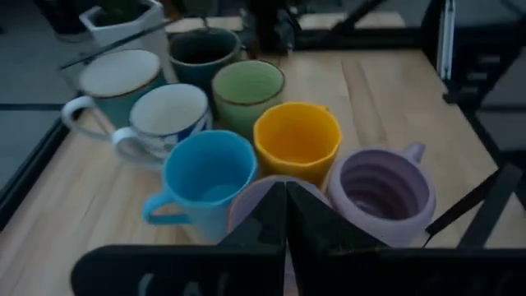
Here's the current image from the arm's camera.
Of the bright blue mug near (210, 164) and the lavender mug near (380, 189), the one nearer the lens is the lavender mug.
The estimated distance from the lavender mug near (380, 189) to the bright blue mug near (210, 164) is 7.3 inches.
Of the green mug near (249, 81) and the blue-and-white mug near (170, 114), the one nearer the lens is the blue-and-white mug.
Tip to tip, the blue-and-white mug near (170, 114) measures about 4.9 inches.
